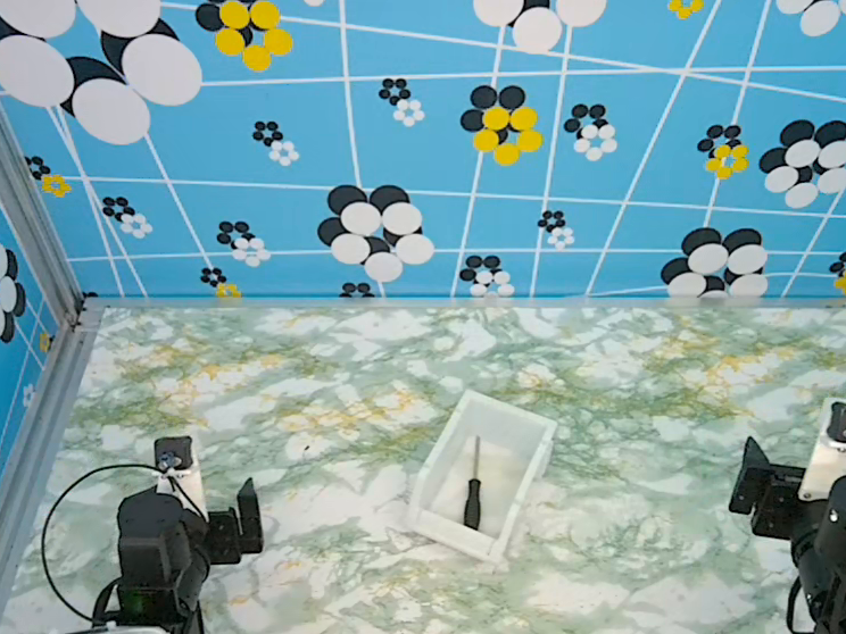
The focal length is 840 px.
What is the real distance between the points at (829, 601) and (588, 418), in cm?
46.6
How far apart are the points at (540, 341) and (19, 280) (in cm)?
72.2
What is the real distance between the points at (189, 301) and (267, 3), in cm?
46.6
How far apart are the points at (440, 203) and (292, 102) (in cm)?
24.0
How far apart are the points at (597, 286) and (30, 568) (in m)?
0.85
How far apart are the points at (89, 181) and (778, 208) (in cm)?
92.4
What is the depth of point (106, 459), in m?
1.05
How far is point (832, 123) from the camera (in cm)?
103.6
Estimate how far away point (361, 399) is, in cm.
111.7
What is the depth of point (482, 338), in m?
1.19
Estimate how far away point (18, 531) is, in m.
1.02
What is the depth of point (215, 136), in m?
1.07
